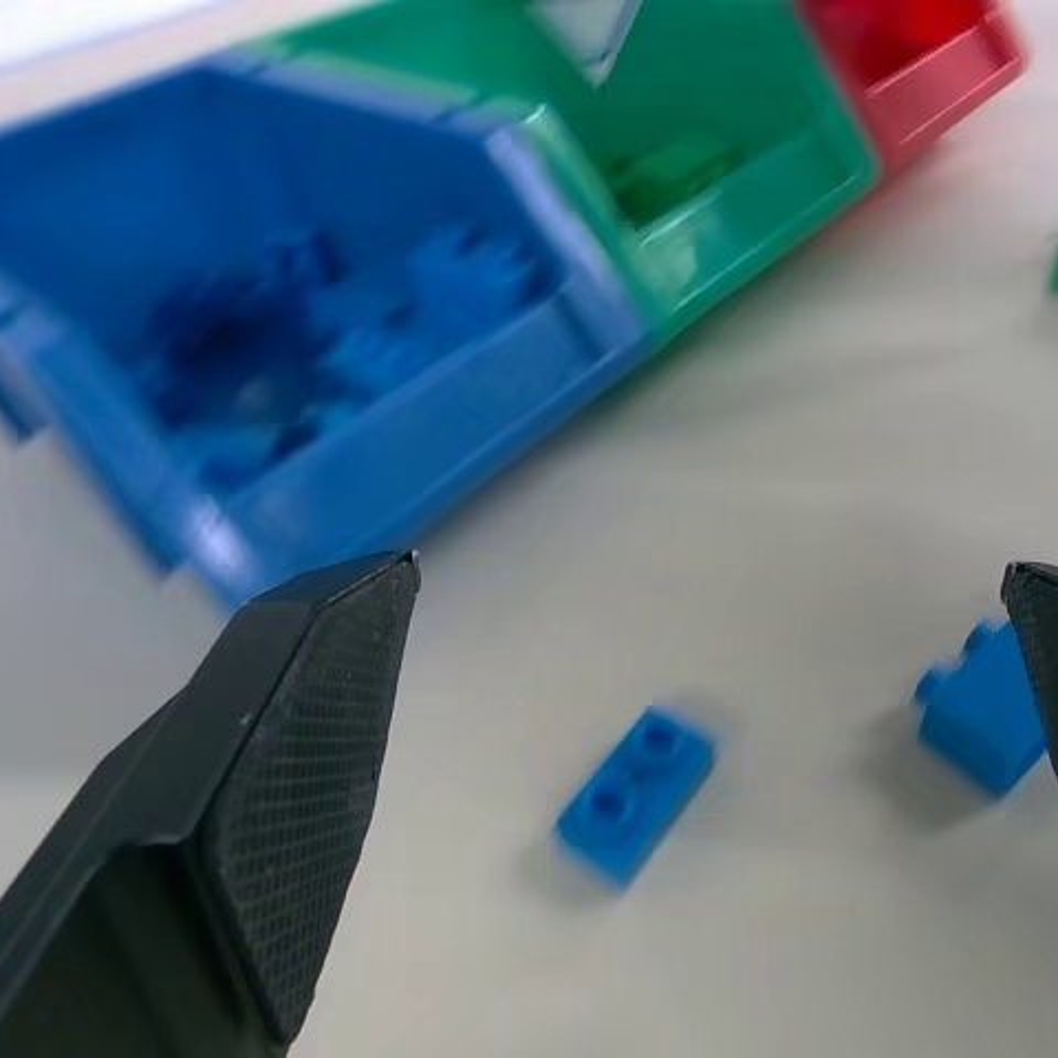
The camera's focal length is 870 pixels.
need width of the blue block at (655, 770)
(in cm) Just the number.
1.7
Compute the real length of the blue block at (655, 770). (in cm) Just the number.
3.1
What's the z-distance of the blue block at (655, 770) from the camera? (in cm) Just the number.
16.4
